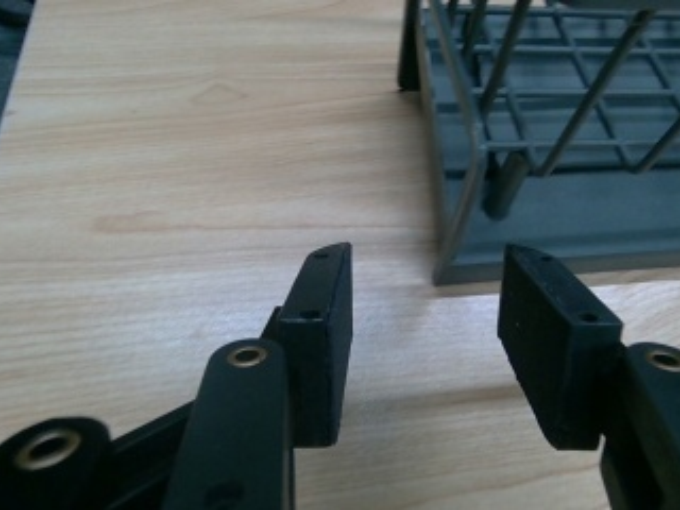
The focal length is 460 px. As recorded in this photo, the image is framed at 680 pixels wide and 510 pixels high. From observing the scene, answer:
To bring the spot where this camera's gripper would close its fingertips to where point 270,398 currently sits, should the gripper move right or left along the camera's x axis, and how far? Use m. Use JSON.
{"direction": "left", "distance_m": 0.029}

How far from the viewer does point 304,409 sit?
76mm

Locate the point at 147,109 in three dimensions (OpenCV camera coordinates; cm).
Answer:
(-7.2, -5.5, 18.1)

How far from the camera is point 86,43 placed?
19.8 cm

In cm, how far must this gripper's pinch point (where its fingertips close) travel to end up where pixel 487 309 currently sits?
4.3

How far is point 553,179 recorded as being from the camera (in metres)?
0.14

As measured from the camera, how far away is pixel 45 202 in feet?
0.52

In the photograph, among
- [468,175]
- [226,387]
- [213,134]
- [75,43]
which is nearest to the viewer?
[226,387]

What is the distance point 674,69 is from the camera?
14.9 cm

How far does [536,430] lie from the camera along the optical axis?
0.415 feet

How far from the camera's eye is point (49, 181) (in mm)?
164

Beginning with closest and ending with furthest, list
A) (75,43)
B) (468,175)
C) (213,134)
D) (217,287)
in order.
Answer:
1. (468,175)
2. (217,287)
3. (213,134)
4. (75,43)

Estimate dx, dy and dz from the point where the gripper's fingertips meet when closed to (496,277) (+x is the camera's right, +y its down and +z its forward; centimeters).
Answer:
(3.1, 0.0, 3.4)

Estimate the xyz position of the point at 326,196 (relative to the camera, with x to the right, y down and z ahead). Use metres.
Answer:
(-0.004, -0.021, 0.164)

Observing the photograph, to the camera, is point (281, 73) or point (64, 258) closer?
point (64, 258)

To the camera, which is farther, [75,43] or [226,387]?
[75,43]

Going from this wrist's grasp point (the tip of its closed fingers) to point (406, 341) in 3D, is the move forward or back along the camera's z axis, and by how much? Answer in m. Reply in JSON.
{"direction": "forward", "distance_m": 0.026}

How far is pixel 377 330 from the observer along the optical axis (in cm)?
14.0

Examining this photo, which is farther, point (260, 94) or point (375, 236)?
point (260, 94)

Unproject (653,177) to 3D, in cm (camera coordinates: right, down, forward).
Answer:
(10.5, -2.6, 14.5)

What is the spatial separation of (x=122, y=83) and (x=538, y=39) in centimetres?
15.7

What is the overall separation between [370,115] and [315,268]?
11.2 cm

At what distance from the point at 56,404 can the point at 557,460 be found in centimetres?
13.7

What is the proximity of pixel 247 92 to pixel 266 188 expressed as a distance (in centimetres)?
4.9

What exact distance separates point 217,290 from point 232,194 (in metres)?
0.04

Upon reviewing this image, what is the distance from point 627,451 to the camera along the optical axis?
0.205ft

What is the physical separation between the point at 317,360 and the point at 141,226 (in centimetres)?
10.6
